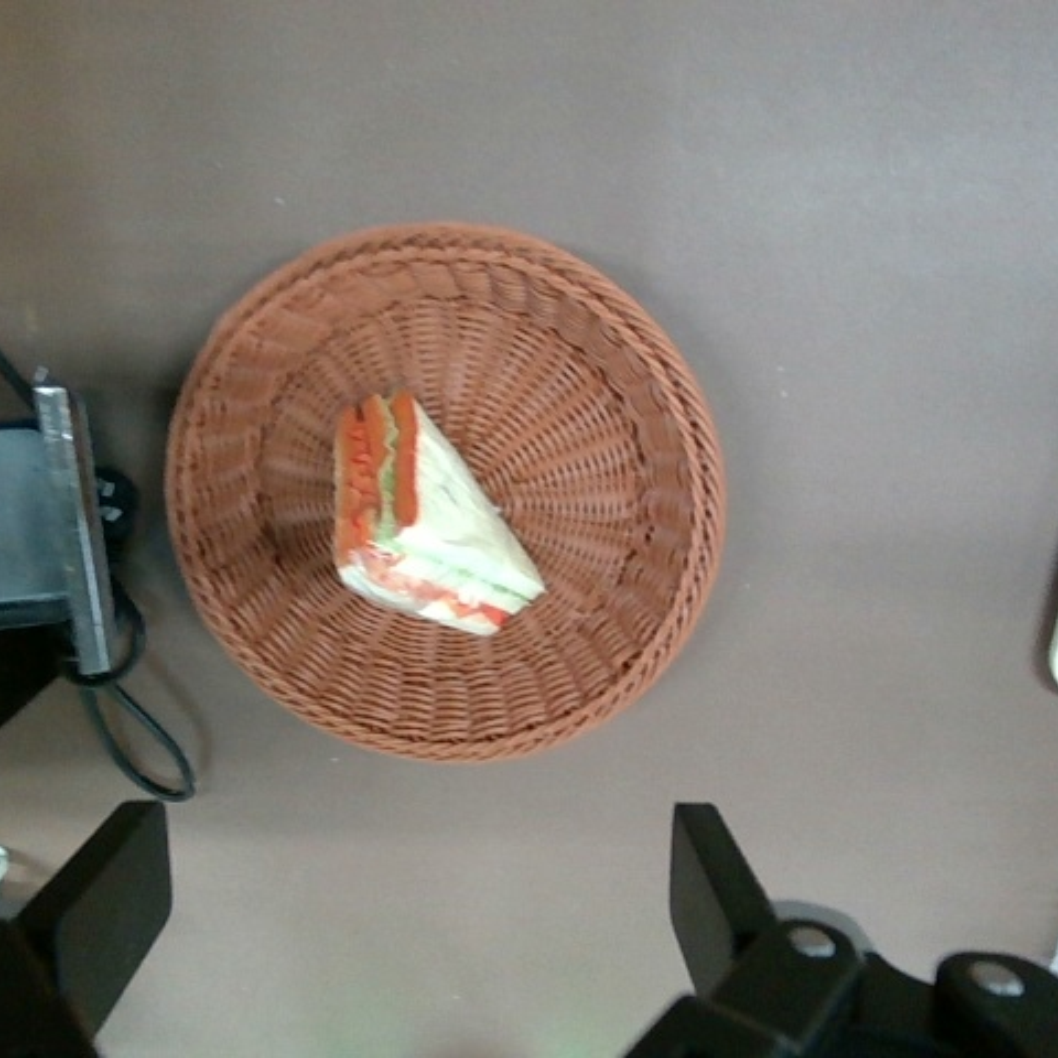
Can you tell me whether the sandwich or the round reddish-brown wicker basket near (565,397) is smaller in real life?
=> sandwich
Given the location of the round reddish-brown wicker basket near (565,397), what camera-frame translation (left/right, up/down, forward/back) would bring the sandwich near (424,545) to it? Report lengths in mm.
=> 70 to the right, 79 up, 84 forward
